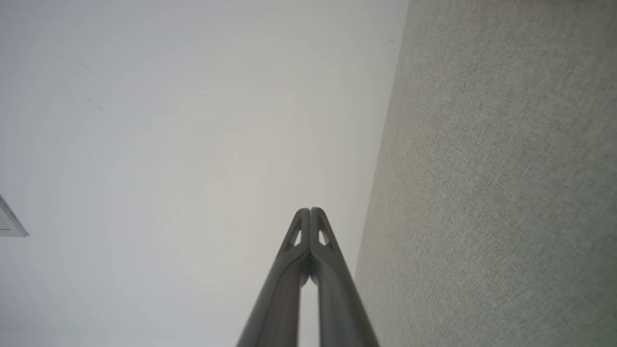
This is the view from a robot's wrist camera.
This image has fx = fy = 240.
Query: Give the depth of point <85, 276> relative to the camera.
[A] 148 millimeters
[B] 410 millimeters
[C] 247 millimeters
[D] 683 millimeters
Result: D
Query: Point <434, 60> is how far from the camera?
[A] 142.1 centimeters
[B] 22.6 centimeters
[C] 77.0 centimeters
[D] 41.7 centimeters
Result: B
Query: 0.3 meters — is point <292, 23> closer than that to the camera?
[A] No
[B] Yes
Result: A
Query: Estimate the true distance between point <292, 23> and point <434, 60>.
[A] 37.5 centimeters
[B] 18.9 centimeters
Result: A
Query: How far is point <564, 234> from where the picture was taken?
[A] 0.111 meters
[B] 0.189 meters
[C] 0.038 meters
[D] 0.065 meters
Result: A
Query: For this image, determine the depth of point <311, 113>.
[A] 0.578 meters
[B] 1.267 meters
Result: A
